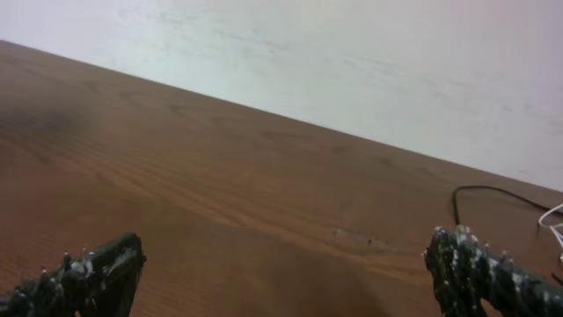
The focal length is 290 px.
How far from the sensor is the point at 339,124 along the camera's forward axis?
613 mm

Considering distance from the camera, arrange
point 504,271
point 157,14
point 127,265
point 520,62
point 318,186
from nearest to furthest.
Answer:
point 504,271 < point 127,265 < point 318,186 < point 520,62 < point 157,14

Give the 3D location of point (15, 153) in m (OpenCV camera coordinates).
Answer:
(-0.345, -0.005, 0.371)

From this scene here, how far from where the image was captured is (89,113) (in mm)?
492

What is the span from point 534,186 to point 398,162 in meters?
0.280

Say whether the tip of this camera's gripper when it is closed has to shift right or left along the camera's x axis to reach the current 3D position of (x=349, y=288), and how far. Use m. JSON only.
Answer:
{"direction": "right", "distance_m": 0.072}

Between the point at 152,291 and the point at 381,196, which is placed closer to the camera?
the point at 152,291

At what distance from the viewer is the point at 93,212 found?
12.27 inches

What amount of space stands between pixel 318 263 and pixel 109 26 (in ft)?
2.221

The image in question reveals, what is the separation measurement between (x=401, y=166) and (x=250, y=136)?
11.11 inches

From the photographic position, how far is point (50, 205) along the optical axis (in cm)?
31.0

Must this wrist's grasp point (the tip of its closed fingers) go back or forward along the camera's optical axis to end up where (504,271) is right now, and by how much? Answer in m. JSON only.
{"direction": "back", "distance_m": 0.030}

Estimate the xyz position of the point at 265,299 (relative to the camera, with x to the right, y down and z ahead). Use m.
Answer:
(-0.012, 0.131, 0.261)

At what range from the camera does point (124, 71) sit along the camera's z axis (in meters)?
0.683

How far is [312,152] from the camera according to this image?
51.0cm

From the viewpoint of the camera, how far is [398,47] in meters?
0.518

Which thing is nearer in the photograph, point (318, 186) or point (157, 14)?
point (318, 186)

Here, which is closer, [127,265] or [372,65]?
[127,265]

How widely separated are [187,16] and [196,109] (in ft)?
0.641

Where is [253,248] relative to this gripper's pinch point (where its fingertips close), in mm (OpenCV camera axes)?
(-27, 64, 213)

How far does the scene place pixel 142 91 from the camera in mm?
608

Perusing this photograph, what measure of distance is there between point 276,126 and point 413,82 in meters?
0.275

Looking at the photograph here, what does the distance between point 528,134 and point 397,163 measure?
25.5 centimetres

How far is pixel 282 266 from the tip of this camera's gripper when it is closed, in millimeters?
216

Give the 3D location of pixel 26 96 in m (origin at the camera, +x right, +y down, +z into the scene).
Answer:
(-0.450, -0.108, 0.505)

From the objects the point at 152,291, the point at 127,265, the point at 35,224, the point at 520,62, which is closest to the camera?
the point at 127,265

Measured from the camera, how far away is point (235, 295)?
0.260 metres
